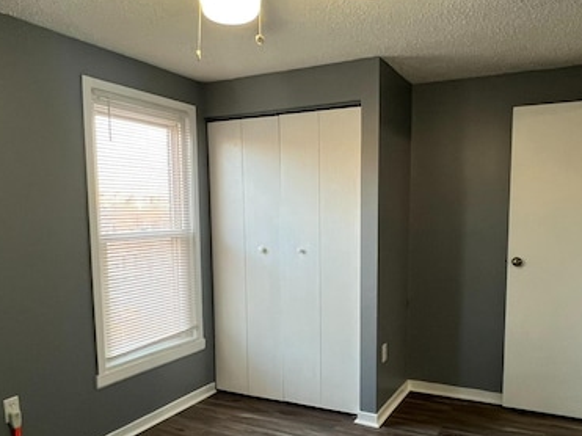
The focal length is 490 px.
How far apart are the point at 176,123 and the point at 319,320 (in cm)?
159

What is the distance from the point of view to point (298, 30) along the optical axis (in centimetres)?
250

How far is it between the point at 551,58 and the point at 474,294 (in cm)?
153

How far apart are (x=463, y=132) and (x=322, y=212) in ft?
3.66

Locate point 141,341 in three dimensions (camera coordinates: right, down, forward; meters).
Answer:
(-0.91, 0.77, 3.06)

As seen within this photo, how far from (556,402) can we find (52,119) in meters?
3.33

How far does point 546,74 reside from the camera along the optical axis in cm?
307

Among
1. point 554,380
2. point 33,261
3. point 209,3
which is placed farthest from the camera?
point 554,380

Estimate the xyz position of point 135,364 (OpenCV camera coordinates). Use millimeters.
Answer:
(-920, 884, 2956)

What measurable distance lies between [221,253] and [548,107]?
2338 millimetres

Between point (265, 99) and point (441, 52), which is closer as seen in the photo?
point (441, 52)

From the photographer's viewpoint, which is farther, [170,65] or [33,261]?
[170,65]

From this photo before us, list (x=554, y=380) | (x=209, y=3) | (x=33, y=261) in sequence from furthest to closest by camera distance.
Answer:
(x=554, y=380) → (x=33, y=261) → (x=209, y=3)

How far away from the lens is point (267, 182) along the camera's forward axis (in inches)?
132

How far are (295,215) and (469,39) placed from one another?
56.4 inches

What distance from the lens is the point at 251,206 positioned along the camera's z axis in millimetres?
3411

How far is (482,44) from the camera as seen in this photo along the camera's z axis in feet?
8.64

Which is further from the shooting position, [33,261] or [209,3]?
[33,261]

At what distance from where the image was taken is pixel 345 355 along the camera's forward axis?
309cm

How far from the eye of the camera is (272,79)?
10.8ft

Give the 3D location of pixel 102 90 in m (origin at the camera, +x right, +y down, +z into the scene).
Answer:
(-1.00, -0.67, 2.83)

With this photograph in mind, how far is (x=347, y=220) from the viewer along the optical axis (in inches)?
121

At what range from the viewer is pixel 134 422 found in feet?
9.66
